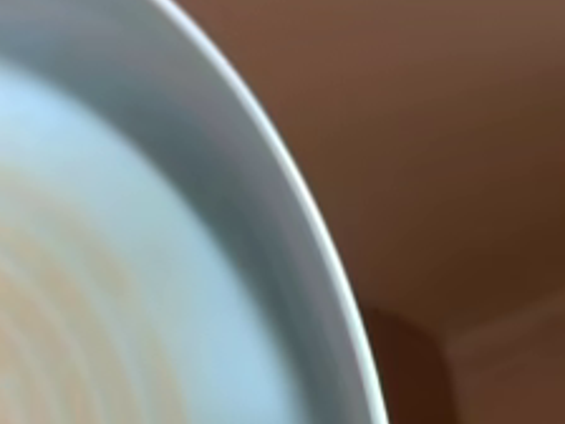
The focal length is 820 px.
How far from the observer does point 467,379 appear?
0.85 m

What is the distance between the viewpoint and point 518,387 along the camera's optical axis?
0.81 metres

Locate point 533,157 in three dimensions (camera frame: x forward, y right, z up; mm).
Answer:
(639, 203, 44)

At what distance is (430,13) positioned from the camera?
1.660ft

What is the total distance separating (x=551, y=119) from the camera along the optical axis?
602 mm

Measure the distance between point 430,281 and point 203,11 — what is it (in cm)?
39.9

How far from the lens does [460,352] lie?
86.7 centimetres

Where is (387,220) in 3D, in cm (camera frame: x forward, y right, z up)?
(69.5, 9.1, -0.7)

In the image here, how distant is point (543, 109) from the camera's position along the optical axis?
0.59m

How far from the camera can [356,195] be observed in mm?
660

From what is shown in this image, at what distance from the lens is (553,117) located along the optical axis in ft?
1.98

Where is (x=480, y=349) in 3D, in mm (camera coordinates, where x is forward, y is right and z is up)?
(852, 211, -146)

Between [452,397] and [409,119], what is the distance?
1.276 ft

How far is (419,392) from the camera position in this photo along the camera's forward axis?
32.36 inches
